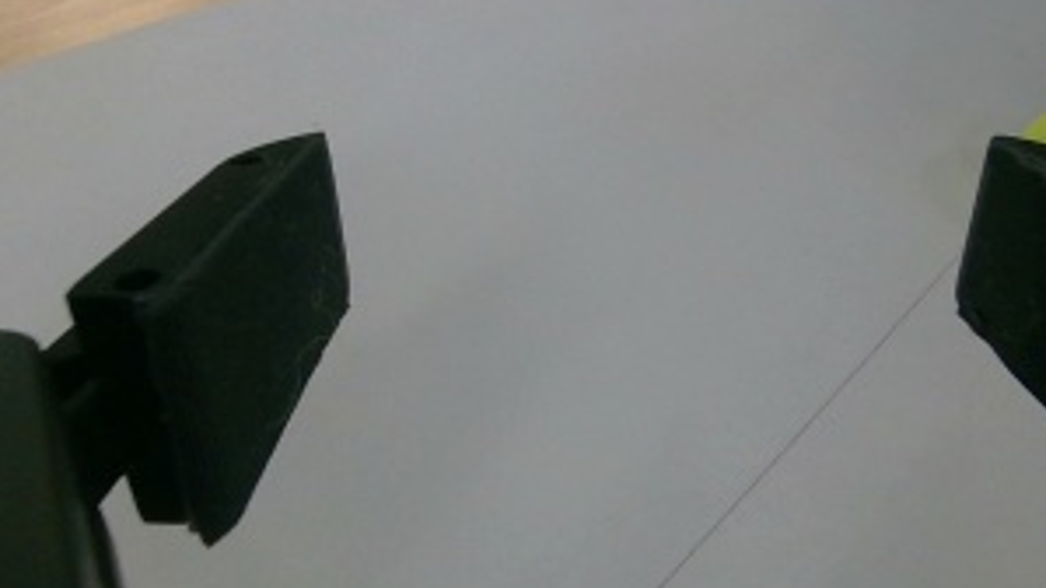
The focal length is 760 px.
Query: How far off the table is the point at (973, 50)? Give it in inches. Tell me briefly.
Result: It's 0.0 inches up.
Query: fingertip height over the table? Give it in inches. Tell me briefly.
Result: The drop is 6.0 inches.
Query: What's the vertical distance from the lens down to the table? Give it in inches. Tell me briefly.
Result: The camera is at 9.1 inches.
